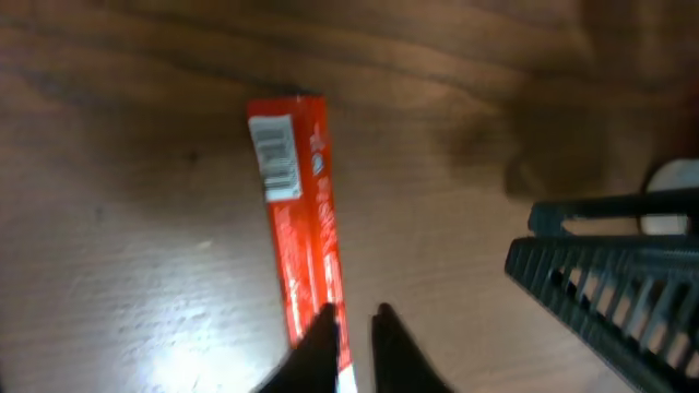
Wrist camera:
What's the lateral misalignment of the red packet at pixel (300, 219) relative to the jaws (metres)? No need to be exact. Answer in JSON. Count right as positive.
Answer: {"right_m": -0.02}
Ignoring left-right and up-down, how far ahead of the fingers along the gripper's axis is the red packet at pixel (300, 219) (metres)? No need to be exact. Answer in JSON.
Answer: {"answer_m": 0.06}
